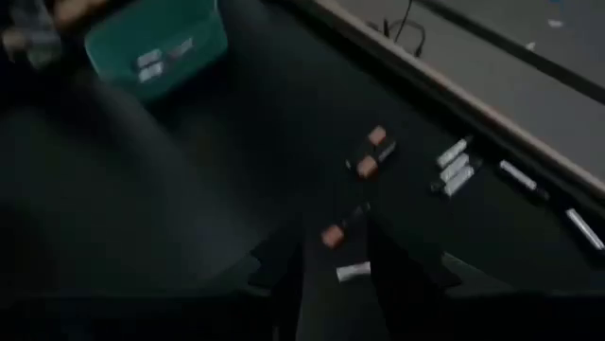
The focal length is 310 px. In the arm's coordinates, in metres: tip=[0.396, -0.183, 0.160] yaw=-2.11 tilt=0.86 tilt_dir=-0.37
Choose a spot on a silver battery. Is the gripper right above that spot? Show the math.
Silver battery: at (450, 170)
Spot straight below the gripper: (357, 285)
Error right in the picture ~ 0.089 m
Error up in the picture ~ 0.092 m
Picture right, in the arm's axes = (cos(yaw), sin(yaw)) = (cos(-2.11), sin(-2.11)) = (-0.513, -0.858)
Picture up, in the arm's axes = (-sin(yaw), cos(yaw)) = (0.858, -0.513)
Move = error right * picture right + error up * picture up = 0.089 * (-0.513, -0.858) + 0.092 * (0.858, -0.513) = (0.033, -0.124) m
Target = tip + move = (0.396, -0.183) + (0.033, -0.124) = (0.429, -0.307) m
Length of the move = sqrt(0.033**2 + (-0.124)**2) = 0.128 m
Lined up (within 0.02 m)? 0.128 >= 0.02, so no
